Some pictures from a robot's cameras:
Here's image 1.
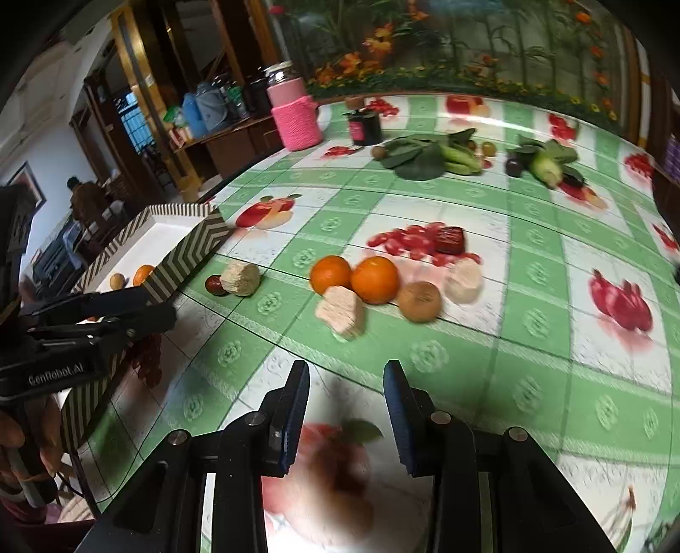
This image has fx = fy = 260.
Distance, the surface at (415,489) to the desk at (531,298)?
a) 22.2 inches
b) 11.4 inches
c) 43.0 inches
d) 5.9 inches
d)
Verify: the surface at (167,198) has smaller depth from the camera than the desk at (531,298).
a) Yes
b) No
b)
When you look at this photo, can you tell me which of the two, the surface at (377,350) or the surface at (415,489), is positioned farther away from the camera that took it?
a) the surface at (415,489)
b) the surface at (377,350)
b)
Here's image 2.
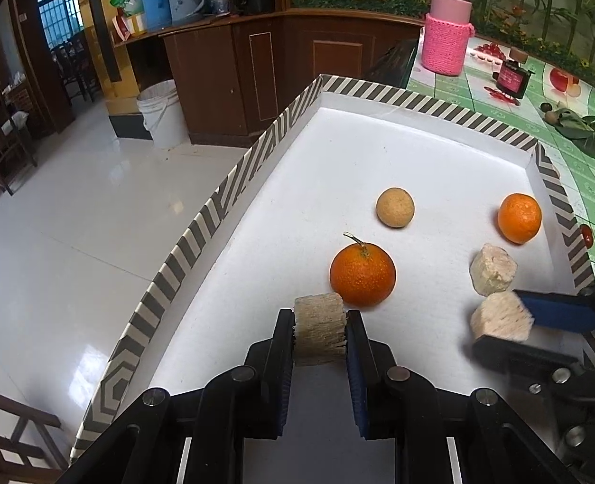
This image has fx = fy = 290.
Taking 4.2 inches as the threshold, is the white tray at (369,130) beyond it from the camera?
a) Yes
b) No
a)
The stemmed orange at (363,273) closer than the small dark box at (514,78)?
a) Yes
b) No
a)
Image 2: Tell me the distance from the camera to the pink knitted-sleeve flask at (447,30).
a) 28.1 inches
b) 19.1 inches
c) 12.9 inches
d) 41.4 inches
c)
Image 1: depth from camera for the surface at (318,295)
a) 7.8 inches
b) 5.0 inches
a)
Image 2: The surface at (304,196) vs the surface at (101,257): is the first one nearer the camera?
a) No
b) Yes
b)
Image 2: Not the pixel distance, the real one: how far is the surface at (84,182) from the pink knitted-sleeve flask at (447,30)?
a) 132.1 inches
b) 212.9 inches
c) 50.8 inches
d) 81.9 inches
d)
